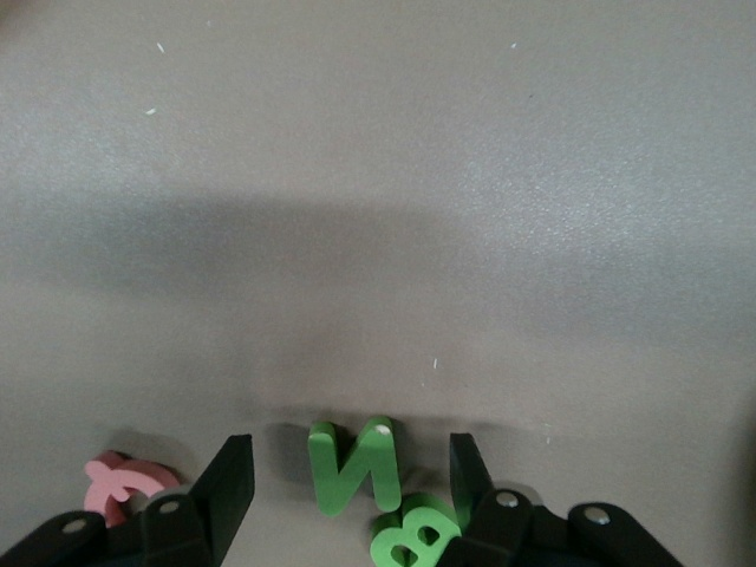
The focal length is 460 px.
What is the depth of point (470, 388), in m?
0.158
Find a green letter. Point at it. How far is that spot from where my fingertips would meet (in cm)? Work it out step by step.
Where the fingertips would meet: pixel (350, 451), depth ~ 16.4 cm
Green letter: pixel (337, 477), depth ~ 15.5 cm
Forward = object depth - fingertip depth = 15.5 - 16.4 = -0.9 cm
Right of the fingertips ~ -0.4 cm
Down from the fingertips ~ 0.6 cm
Straight-line distance = sqrt(forward**2 + right**2 + down**2) = sqrt((-0.9)**2 + (-0.4)**2 + 0.6**2) = 1.2 cm
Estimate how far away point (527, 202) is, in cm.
14.9
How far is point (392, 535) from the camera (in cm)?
15.9
